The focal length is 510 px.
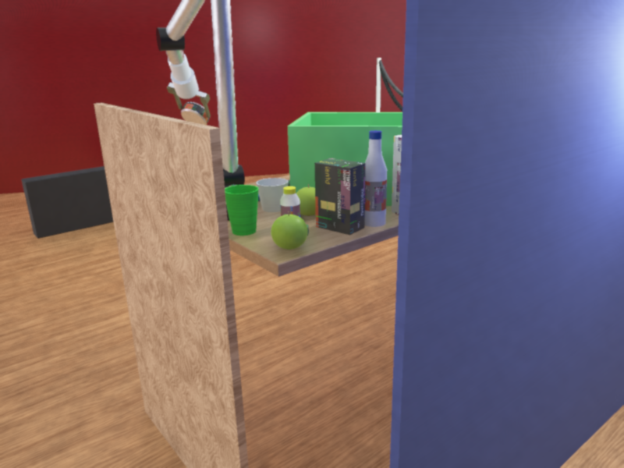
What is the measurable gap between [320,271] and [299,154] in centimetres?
136.3

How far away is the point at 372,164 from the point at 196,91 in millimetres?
584

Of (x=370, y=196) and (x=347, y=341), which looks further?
(x=347, y=341)

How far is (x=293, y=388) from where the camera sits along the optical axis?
180.0 centimetres

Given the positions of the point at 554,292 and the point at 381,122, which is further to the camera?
the point at 381,122

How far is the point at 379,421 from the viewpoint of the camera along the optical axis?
1.634m

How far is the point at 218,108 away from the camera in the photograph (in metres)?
1.259

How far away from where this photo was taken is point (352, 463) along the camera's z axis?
1.473 metres

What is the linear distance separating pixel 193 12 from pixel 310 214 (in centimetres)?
56.7

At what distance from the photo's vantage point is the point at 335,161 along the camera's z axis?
123.4 cm

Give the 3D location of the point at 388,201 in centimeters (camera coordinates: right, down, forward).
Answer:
(21.5, -9.0, 143.7)

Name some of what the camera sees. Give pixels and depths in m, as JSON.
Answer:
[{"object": "bottle", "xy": [290, 202], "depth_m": 1.255}, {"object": "can", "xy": [194, 113], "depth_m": 1.556}, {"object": "cup", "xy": [242, 208], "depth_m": 1.210}]

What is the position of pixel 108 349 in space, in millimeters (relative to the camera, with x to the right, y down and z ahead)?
(-820, 463, 2068)

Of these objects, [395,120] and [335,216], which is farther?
[395,120]

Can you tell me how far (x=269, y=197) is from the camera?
1389 millimetres

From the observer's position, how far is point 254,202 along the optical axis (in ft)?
4.008

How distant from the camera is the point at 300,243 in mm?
1131

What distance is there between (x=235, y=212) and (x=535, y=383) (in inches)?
31.35
